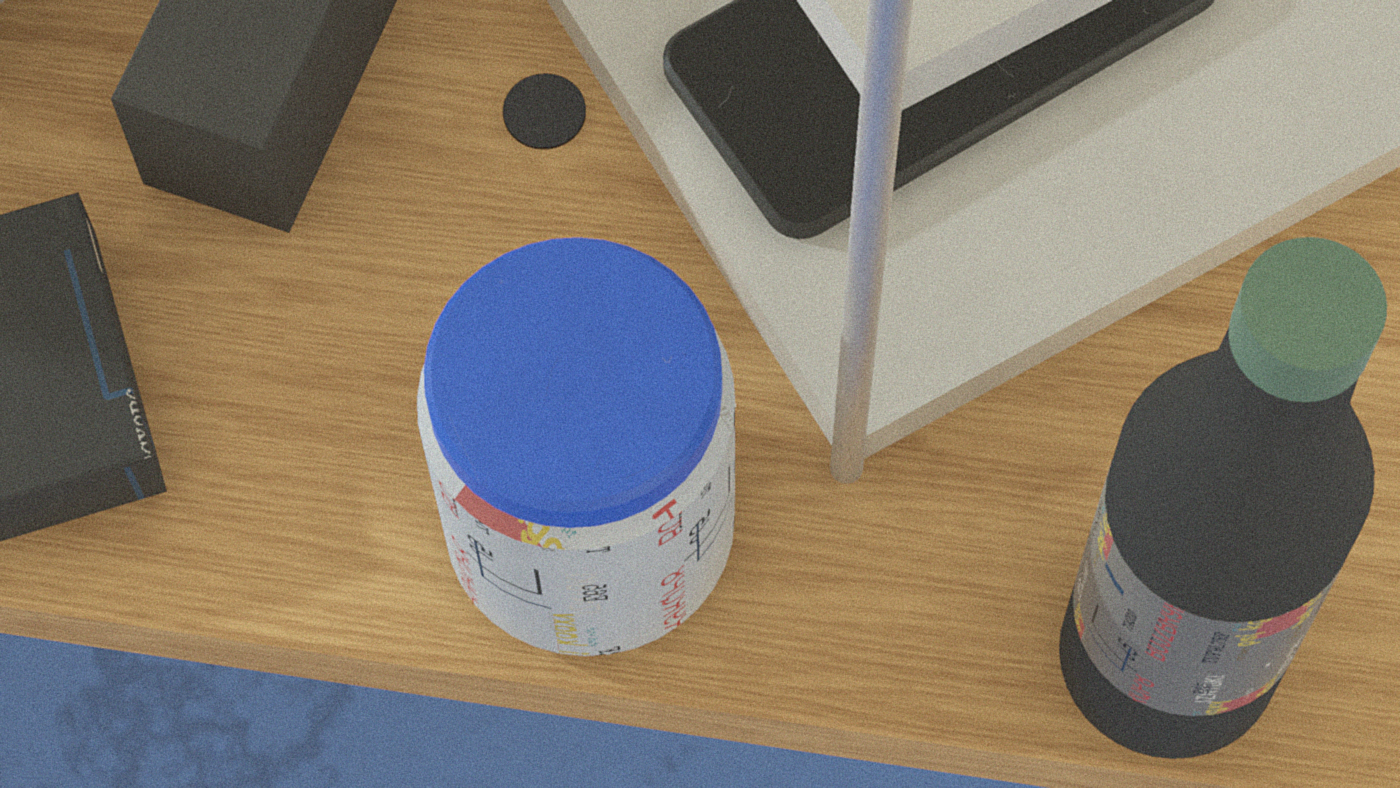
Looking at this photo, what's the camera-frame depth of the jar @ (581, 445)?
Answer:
About 76.6 cm.
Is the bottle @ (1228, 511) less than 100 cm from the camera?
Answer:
yes
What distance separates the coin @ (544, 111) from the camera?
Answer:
Approximately 92.3 cm.
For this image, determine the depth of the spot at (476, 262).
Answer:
It's about 90.7 cm away.
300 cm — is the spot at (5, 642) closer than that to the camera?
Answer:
yes
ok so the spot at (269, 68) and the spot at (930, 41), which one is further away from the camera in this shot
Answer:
The spot at (269, 68), by depth.
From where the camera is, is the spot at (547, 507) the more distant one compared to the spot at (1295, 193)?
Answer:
no
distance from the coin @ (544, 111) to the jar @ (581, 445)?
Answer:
~18.5 cm
